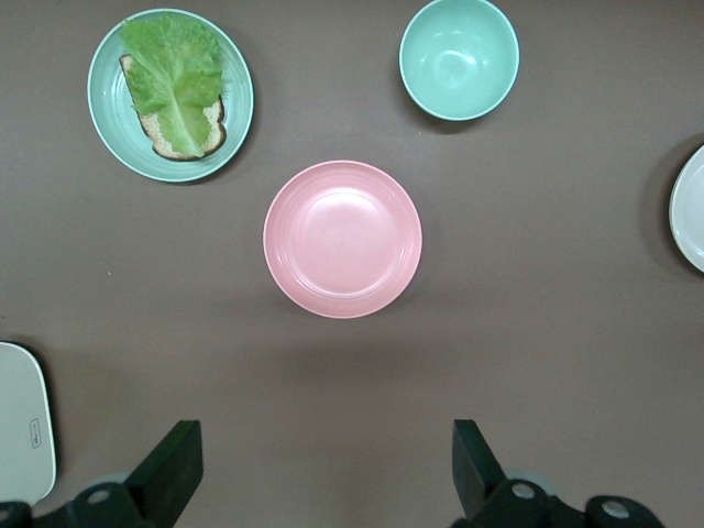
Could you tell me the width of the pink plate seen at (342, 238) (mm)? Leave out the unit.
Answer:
199
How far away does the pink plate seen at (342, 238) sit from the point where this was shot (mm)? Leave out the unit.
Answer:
554
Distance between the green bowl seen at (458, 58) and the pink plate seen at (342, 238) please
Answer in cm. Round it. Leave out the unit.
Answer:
26
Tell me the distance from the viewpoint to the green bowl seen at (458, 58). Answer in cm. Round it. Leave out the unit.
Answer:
52
